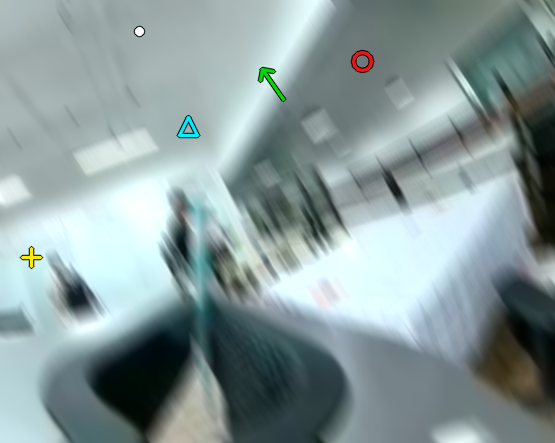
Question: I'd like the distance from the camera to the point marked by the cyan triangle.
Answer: Roughly 4.41m.

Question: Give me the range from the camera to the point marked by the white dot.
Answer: Roughly 2.01m.

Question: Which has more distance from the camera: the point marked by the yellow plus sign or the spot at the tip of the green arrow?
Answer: The point marked by the yellow plus sign.

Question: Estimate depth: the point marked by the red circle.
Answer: Roughly 5.24m.

